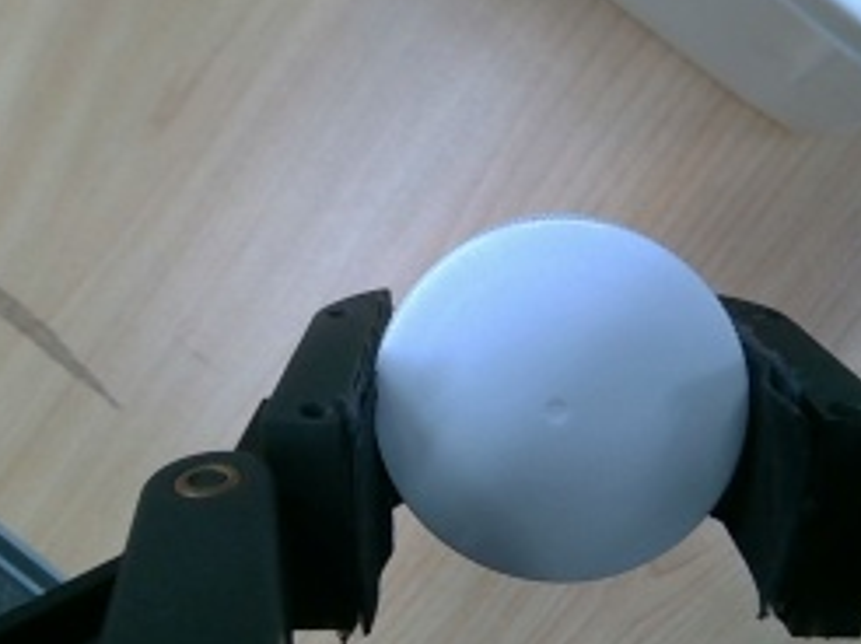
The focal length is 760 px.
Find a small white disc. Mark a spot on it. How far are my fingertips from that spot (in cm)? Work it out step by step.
Where the fingertips would meet: at (534, 393), depth ~ 11.4 cm
Small white disc: at (565, 369), depth ~ 8.8 cm
Forward = object depth - fingertip depth = 8.8 - 11.4 = -2.6 cm
Right of the fingertips ~ 0.1 cm
Down from the fingertips ~ -0.4 cm
Total distance = sqrt(forward**2 + right**2 + down**2) = sqrt((-2.6)**2 + 0.1**2 + (-0.4)**2) = 2.6 cm
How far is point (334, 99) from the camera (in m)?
0.244
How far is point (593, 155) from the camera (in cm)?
23.5
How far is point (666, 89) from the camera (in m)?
0.229
